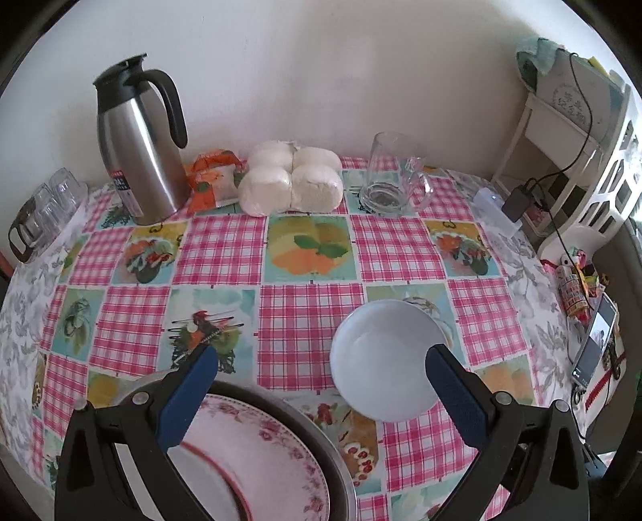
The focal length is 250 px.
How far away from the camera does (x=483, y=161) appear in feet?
1.63

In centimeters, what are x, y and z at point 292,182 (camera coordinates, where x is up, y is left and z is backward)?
(12.4, 3.7, -31.2)

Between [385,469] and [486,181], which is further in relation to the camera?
[486,181]

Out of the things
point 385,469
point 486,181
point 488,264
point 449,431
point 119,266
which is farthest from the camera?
point 486,181

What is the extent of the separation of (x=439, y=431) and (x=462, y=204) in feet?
1.31

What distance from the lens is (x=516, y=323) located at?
278 mm

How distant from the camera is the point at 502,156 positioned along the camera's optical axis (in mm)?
474

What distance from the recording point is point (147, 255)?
0.30m

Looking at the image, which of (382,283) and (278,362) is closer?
(278,362)

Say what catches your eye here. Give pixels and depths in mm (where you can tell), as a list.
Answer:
- metal pan (333, 477): 141 mm
- phone (593, 345)
- glass mug (393, 176)
- steel jug (140, 152): 247 mm
- checked tablecloth (225, 248): 314 mm
- floral plate (248, 453): 164 mm

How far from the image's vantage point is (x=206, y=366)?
94 millimetres

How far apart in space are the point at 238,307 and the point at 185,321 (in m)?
0.07

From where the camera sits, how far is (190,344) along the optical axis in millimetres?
242

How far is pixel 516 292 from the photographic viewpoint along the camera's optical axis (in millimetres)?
309

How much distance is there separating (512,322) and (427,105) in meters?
0.45

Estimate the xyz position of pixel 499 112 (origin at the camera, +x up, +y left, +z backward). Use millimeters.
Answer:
(396, -437, -376)

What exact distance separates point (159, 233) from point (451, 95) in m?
0.63

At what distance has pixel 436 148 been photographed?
0.48 meters
